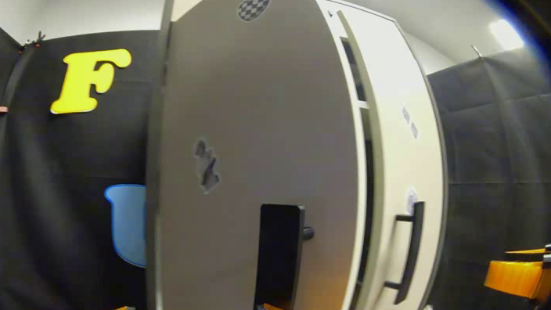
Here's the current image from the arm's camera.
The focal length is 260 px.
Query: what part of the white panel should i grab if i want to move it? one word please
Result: handle
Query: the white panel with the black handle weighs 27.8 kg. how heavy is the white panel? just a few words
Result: 27.8 kg
Query: What's the depth of the point at [127, 225] in this frame?
Result: About 70.2 centimeters.
Query: Along the viewing direction, how far away is the point at [151, 207]?
Result: About 31.9 centimeters.
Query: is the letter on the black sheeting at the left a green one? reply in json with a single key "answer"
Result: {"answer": "no"}
Query: Give the range difference of the point at [149, 62] relative to the point at [84, 117].
Result: About 15.5 centimeters.
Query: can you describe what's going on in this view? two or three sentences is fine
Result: a wide, distorted view shows a big grey panel and a white one beside it, with black handles and a few patterned patches on them. black sheeting hangs on both sides, with a yellow letter f and a partly hidden blue shape on the left. there's a bright light up top and bits of orange at the lower edges.
Query: Camera-to-point at [23, 65] range?
Result: About 57.2 centimeters.
